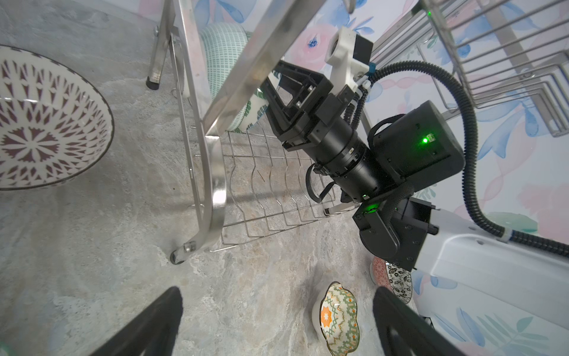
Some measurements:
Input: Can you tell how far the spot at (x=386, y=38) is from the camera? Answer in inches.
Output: 21.2 inches.
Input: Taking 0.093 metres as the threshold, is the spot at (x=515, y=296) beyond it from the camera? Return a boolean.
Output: True
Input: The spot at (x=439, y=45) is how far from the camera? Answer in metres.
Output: 0.542 metres.
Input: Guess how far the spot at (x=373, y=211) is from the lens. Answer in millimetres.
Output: 222 millimetres.
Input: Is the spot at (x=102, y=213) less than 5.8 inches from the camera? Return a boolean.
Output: False
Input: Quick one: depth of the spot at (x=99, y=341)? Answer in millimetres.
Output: 178 millimetres.
